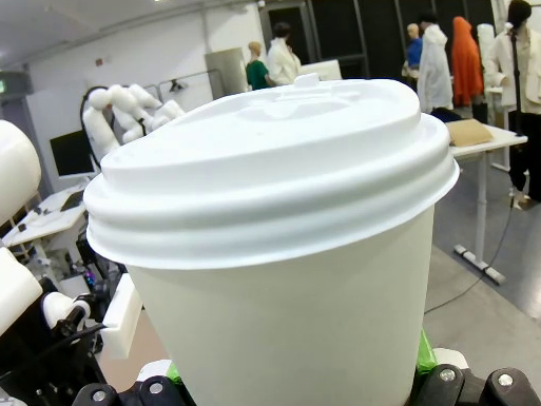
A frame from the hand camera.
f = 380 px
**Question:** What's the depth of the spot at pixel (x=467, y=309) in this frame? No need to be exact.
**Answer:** ~1.8 m

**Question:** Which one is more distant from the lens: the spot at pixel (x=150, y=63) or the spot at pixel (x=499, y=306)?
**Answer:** The spot at pixel (x=150, y=63)

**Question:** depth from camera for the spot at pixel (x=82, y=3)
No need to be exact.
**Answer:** ~3.6 m

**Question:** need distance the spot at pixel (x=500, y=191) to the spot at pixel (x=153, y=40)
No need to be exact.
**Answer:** ~5.4 m

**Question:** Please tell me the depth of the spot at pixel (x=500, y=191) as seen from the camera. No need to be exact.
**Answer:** ~3.1 m

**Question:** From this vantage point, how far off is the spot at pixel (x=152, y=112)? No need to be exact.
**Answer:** ~2.4 m

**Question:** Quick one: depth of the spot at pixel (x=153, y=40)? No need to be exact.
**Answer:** ~5.7 m

